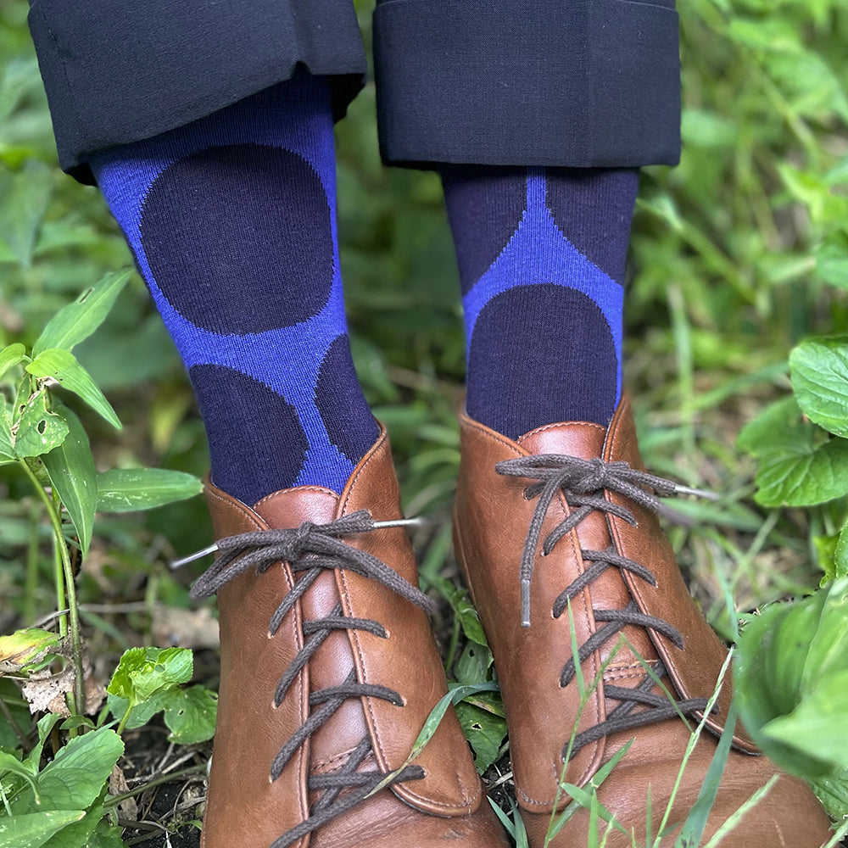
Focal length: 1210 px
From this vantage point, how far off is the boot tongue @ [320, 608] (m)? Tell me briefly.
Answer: About 0.492 meters.
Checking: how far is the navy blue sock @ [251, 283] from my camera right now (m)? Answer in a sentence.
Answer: It's about 0.516 meters away.
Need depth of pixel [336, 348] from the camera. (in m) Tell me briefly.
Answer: 0.535 meters from the camera.
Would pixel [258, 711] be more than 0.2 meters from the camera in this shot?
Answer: yes
